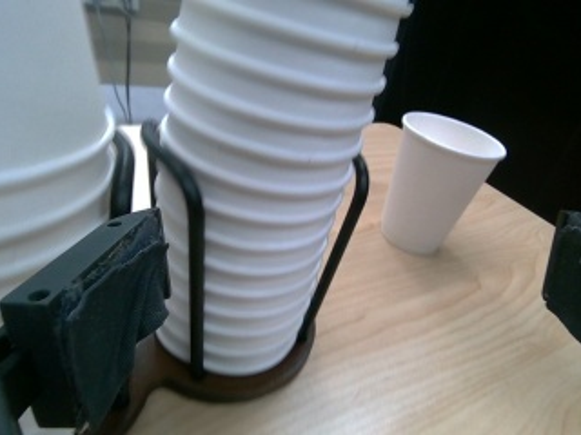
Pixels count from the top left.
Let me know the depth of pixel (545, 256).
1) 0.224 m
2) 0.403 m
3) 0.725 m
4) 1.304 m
2) 0.403 m
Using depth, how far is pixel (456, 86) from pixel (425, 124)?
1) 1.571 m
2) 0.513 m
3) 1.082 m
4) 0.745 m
3) 1.082 m
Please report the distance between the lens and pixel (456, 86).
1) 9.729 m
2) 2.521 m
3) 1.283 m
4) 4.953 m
3) 1.283 m
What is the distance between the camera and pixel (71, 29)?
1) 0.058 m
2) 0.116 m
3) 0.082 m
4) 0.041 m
2) 0.116 m
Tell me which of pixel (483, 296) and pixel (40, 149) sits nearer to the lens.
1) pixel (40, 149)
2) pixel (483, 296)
1) pixel (40, 149)
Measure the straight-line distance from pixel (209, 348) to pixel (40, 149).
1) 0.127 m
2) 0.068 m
1) 0.127 m
